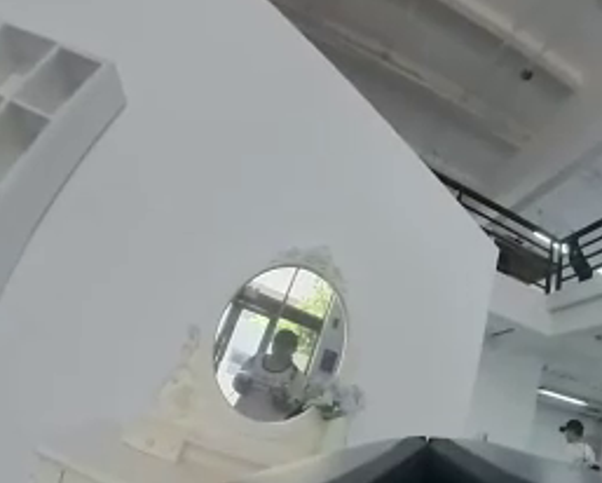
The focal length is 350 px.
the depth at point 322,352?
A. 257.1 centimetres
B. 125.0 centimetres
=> B
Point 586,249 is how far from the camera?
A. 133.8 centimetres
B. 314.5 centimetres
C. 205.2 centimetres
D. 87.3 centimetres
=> B
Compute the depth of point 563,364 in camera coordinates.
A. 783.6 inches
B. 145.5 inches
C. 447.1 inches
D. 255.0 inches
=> B
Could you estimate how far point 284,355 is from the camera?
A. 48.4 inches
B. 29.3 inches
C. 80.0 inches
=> A
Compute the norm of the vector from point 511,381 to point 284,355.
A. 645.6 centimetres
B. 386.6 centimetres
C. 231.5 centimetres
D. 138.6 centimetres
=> B
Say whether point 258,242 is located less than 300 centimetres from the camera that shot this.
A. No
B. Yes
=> B
